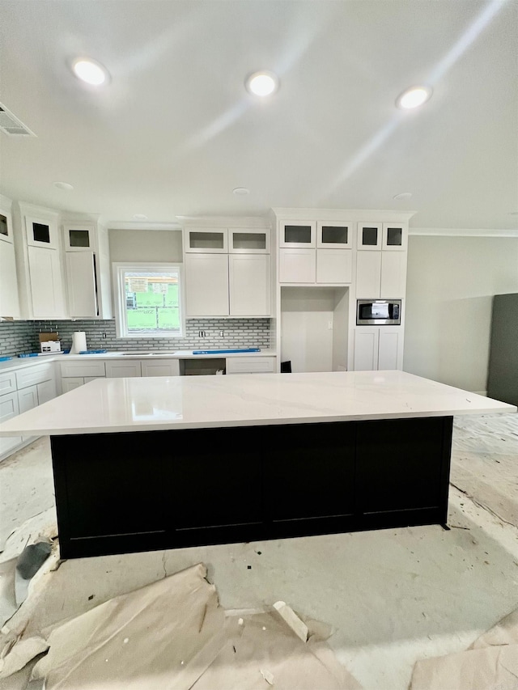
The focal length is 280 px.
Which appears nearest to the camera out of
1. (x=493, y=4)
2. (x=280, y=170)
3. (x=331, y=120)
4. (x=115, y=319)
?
(x=493, y=4)

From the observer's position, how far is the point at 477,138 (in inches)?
80.0

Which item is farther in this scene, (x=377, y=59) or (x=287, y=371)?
(x=287, y=371)

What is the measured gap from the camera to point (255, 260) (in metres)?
3.79

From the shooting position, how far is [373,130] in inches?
76.1

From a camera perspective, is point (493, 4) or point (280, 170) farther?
point (280, 170)

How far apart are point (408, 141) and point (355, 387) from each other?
6.16ft

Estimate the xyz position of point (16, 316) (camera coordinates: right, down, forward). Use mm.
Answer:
(-2868, -335, 3262)

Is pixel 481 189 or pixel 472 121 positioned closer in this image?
pixel 472 121

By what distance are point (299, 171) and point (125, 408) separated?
2415mm

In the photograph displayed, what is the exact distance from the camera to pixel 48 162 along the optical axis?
2346 mm

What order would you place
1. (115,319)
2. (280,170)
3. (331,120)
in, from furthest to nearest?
1. (115,319)
2. (280,170)
3. (331,120)

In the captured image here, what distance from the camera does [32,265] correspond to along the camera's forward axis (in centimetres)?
331

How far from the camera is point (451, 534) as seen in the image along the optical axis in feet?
5.63

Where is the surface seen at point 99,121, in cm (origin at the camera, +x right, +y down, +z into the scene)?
(-106, -148, 182)

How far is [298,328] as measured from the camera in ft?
13.8

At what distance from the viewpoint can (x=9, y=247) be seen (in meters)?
3.12

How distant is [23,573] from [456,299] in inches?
222

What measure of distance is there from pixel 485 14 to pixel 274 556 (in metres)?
2.81

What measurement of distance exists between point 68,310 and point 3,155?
1900 mm

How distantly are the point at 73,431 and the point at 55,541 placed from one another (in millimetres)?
1031

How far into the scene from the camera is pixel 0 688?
1001mm

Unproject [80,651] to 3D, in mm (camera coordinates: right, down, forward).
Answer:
(-713, 1226, 1102)
